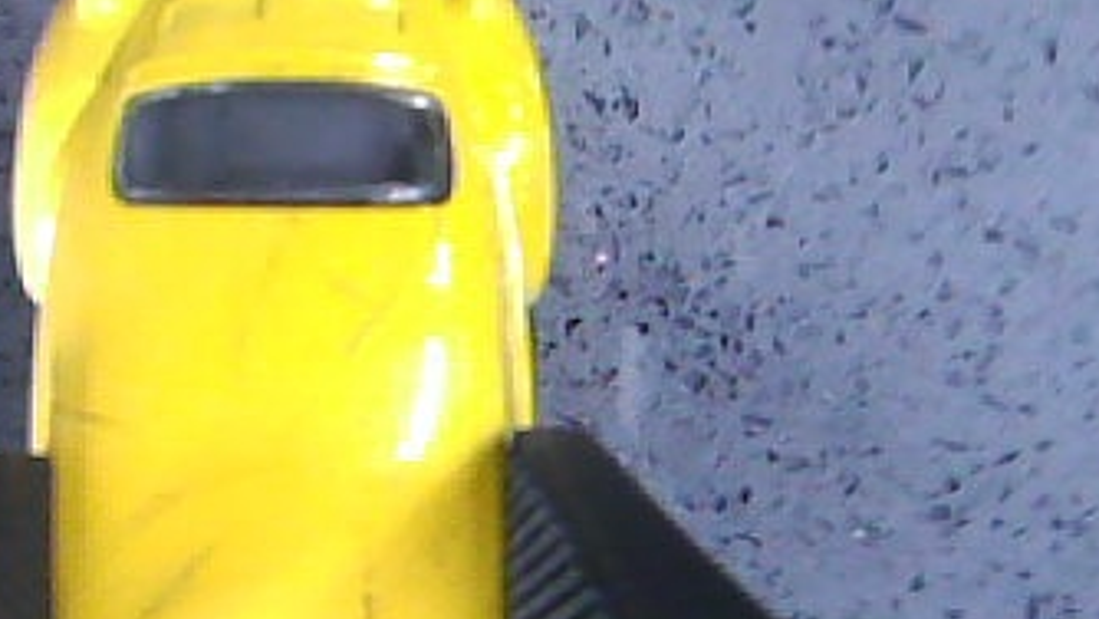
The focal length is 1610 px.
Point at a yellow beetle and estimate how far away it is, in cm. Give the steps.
Position in the image: (287, 156)
Edges: (34, 434), (508, 434)
Size in the image = 508 − 34 = 474 px
Physical size ≈ 3.3 cm
Depth = focal length × physical size / size in the image = 1610 × 3.3 / 474 = 11.2 cm
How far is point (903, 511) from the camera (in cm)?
21.6
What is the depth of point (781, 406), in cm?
22.0
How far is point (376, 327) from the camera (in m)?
0.111
